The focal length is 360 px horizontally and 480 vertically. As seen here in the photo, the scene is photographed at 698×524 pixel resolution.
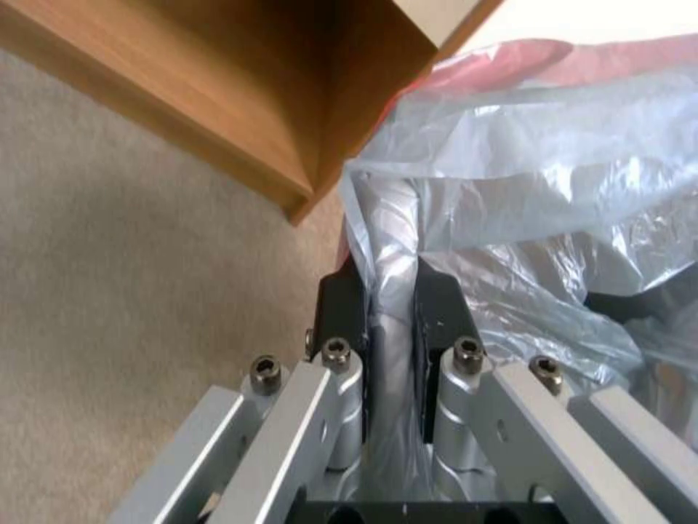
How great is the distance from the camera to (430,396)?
99 millimetres

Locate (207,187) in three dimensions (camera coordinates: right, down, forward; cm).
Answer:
(-17.5, -6.8, 44.0)

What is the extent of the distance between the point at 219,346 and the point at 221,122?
18.8 centimetres

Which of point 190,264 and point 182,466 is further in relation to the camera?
point 190,264

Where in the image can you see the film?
(510, 190)

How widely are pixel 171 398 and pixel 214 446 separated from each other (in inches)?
13.11

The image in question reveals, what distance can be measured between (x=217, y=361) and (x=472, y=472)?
13.81 inches

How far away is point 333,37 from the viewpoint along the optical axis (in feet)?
1.75

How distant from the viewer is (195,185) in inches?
16.95

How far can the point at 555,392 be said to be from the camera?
0.278 feet

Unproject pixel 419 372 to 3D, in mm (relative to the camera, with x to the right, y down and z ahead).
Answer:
(21, 25, 105)

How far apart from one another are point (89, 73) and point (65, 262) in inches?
5.74

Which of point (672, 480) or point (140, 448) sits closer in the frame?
point (672, 480)

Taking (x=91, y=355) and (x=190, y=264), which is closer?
(x=91, y=355)

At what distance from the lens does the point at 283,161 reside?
0.43 meters

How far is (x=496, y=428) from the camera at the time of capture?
0.08 m

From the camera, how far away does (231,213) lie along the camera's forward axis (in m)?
0.45

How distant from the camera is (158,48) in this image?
37.3 cm
